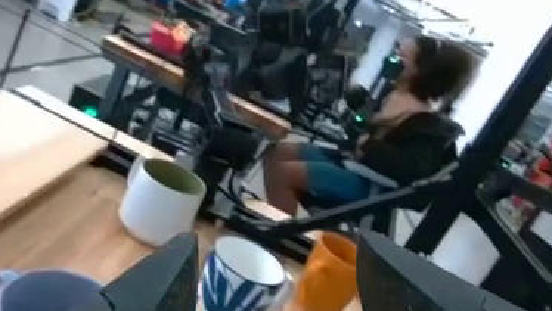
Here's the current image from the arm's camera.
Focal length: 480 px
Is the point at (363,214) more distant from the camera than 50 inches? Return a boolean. False
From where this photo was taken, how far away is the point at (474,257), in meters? 3.568 meters
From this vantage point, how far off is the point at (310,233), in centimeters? 85.8 centimeters
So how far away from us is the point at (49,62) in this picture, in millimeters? 3891 millimeters
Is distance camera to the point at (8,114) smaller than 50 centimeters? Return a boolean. False
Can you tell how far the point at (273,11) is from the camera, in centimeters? 62.1 centimeters
